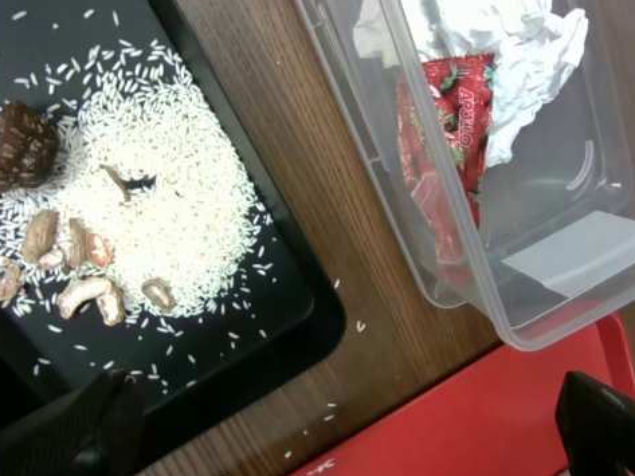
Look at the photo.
Input: Compute the norm of the vector from the spot at x=555, y=299 to the spot at x=183, y=358. Give it in inches. No need to be exact. Write numbers in words.
Output: nine inches
Input: I'd like the distance from the camera to the spot at x=271, y=380. Give it in inches. No need to be exact. Write numbers in words.
Output: eleven inches
Input: If I'm looking through this camera, how far away is the spot at x=81, y=195? Give it in inches. No need to be exact. Write numbers in words.
Output: nine inches
